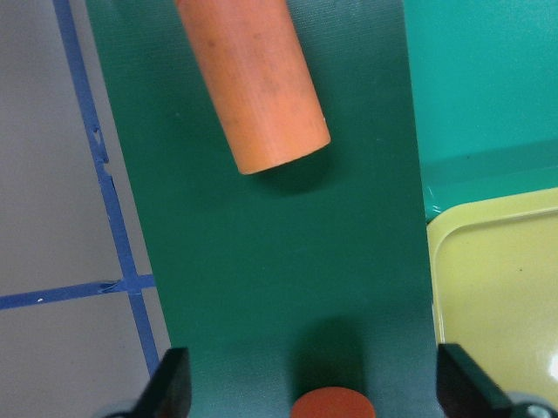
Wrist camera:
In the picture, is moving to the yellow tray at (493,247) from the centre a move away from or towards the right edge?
towards
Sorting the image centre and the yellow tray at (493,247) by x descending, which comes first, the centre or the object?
the object
